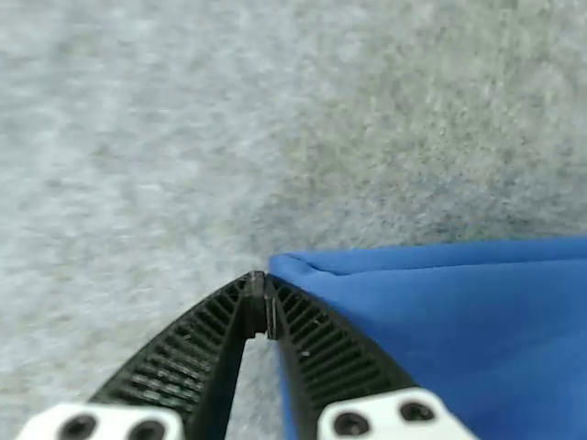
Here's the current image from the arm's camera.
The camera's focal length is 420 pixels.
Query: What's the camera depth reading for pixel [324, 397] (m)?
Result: Approximately 0.080 m.
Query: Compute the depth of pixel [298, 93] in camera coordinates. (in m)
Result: 0.121 m from the camera.
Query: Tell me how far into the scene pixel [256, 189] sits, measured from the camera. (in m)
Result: 0.128 m or so.
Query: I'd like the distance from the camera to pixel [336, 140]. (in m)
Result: It's about 0.124 m away.
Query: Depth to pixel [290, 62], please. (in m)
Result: Close to 0.119 m.
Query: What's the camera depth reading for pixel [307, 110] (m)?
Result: The depth is 0.122 m.
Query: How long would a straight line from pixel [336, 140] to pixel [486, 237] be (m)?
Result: Best guess: 0.058 m.
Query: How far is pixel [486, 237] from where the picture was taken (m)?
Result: Roughly 0.133 m.
